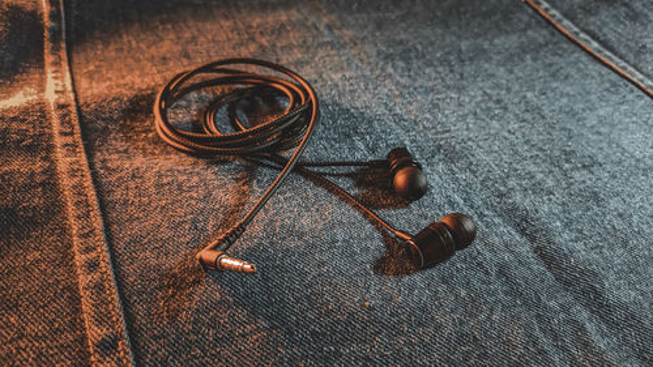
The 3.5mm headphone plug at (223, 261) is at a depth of 165mm.
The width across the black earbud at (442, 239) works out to 13mm.
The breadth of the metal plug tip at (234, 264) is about 4mm.
